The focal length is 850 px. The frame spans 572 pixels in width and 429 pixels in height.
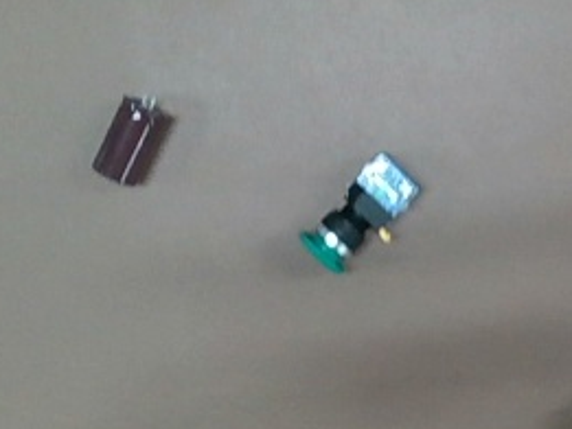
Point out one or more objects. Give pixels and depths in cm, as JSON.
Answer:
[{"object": "green-capped button", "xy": [358, 219], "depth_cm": 53.1}]

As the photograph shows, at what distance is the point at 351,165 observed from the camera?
551 mm

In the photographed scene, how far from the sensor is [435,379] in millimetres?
559

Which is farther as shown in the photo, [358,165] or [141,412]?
[141,412]

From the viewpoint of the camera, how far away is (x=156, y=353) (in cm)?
58.4

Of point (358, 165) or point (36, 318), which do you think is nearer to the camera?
point (358, 165)

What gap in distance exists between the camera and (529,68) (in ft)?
1.733

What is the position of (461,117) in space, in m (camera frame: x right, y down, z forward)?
(0.113, -0.063, 0.538)

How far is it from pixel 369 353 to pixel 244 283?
0.095 metres

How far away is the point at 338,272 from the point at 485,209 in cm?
10.4

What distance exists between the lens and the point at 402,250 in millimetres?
552

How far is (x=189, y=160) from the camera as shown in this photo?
567mm

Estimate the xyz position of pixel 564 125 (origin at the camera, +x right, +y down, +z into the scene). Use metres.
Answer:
(0.179, -0.057, 0.529)

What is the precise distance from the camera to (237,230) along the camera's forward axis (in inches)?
22.32

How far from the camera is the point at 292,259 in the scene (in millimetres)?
564

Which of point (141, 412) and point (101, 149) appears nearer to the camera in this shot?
point (101, 149)

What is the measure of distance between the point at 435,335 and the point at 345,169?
125mm

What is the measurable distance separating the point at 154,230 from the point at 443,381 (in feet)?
0.709
